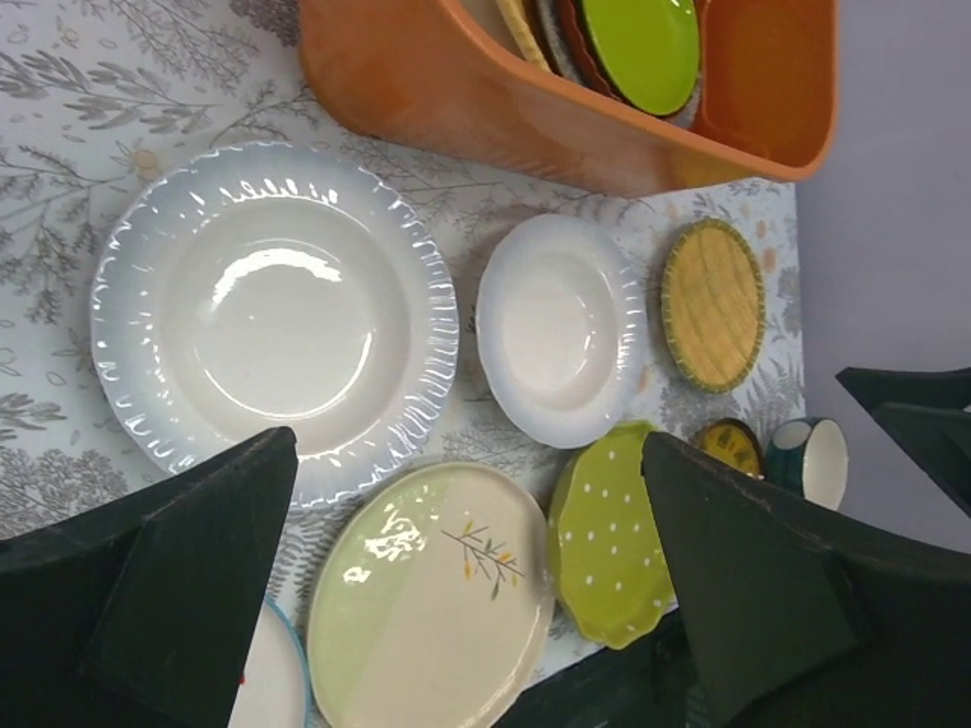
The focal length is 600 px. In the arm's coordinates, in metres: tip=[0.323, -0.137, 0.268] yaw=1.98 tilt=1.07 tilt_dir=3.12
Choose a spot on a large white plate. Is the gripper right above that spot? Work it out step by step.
Large white plate: at (270, 291)
Where the gripper would land: (227, 415)
Gap right in the picture: about 0.025 m
Gap up in the picture: about 0.073 m
Picture right, in the arm's axes = (cos(yaw), sin(yaw)) = (cos(1.98), sin(1.98)) = (-0.398, 0.917)
Picture up, in the arm's axes = (-sin(yaw), cos(yaw)) = (-0.917, -0.398)
Move = gap right * picture right + gap up * picture up = 0.025 * (-0.398, 0.917) + 0.073 * (-0.917, -0.398) = (-0.077, -0.006) m
Target = tip + move = (0.323, -0.137) + (-0.077, -0.006) = (0.246, -0.143) m
Distance to move = sqrt((-0.077)^2 + (-0.006)^2) = 0.077 m
Lined up (within 0.02 m)? 0.077 >= 0.02, so no
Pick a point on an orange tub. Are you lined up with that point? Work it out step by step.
Orange tub: at (405, 72)
Where the gripper would land: (227, 415)
Gap right in the picture: about 0.057 m
Gap up in the picture: about 0.175 m
Picture right, in the arm's axes = (cos(yaw), sin(yaw)) = (cos(1.98), sin(1.98)) = (-0.398, 0.917)
Picture up, in the arm's axes = (-sin(yaw), cos(yaw)) = (-0.917, -0.398)
Move = gap right * picture right + gap up * picture up = 0.057 * (-0.398, 0.917) + 0.175 * (-0.917, -0.398) = (-0.183, -0.017) m
Target = tip + move = (0.323, -0.137) + (-0.183, -0.017) = (0.140, -0.154) m
Distance to move = sqrt((-0.183)^2 + (-0.017)^2) = 0.184 m
Lined up (within 0.02 m)? 0.184 >= 0.02, so no
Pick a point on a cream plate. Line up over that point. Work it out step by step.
Cream plate: at (433, 607)
Where the gripper would land: (227, 415)
Gap right in the picture: about 0.148 m
Gap up in the picture: about -0.141 m
Picture right, in the arm's axes = (cos(yaw), sin(yaw)) = (cos(1.98), sin(1.98)) = (-0.398, 0.917)
Picture up, in the arm's axes = (-sin(yaw), cos(yaw)) = (-0.917, -0.398)
Move = gap right * picture right + gap up * picture up = 0.148 * (-0.398, 0.917) + (-0.141) * (-0.917, -0.398) = (0.070, 0.192) m
Target = tip + move = (0.323, -0.137) + (0.070, 0.192) = (0.393, 0.055) m
Distance to move = sqrt(0.070^2 + 0.192^2) = 0.204 m
Lined up before moving (within 0.02 m)? 0.204 >= 0.02, so no
